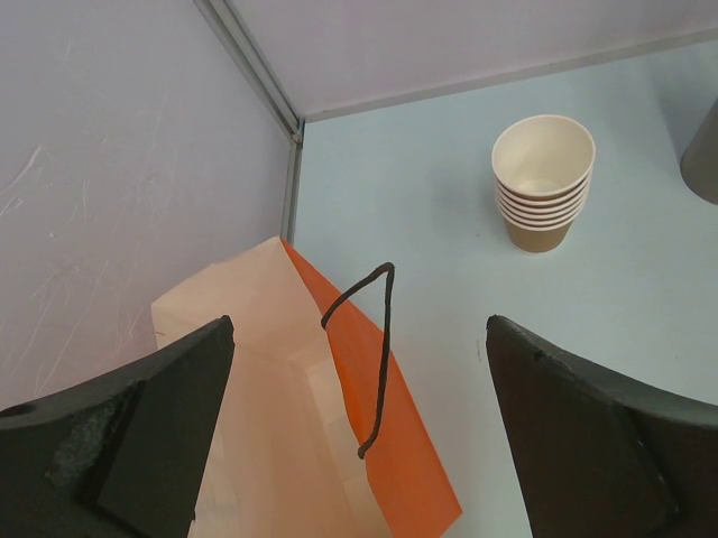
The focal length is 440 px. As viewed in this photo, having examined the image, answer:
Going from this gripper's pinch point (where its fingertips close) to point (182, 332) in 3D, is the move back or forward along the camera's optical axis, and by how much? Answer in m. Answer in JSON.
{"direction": "forward", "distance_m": 0.183}

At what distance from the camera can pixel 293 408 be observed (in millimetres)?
454

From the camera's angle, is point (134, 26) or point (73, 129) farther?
point (134, 26)

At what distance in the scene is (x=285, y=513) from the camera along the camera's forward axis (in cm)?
34.5

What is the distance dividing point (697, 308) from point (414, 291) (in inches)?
11.68

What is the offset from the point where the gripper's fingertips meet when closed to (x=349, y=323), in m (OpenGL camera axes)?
(-0.009, -0.024, -0.206)

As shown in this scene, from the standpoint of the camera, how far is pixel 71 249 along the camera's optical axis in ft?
1.130

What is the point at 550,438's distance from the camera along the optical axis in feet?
0.325

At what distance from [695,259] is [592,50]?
334 millimetres

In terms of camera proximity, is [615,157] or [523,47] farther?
[523,47]

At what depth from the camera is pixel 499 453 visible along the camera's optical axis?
44.8 cm

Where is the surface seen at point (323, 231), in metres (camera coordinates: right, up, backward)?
(-0.056, 0.058, -0.624)

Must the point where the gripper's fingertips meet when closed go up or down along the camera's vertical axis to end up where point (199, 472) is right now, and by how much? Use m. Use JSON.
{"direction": "down", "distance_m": 0.037}

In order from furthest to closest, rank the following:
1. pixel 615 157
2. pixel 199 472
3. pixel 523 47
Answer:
pixel 523 47 → pixel 615 157 → pixel 199 472

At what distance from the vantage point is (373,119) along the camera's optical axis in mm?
680

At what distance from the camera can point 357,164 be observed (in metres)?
0.653

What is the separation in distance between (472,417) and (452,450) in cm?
4.0

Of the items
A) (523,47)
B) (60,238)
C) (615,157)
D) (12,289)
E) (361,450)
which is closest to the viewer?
(361,450)

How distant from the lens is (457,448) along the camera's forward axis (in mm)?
462

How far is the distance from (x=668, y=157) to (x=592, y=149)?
211 millimetres

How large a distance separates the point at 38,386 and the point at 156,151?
246 mm

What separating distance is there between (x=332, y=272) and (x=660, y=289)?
380 mm

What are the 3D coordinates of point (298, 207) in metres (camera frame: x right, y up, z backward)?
(-0.095, 0.096, -0.654)

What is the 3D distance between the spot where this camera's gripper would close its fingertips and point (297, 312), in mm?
283

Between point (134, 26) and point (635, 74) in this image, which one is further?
point (635, 74)

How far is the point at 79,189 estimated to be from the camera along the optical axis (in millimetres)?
356

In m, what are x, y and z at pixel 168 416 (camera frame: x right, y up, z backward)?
(-0.045, -0.033, -0.100)
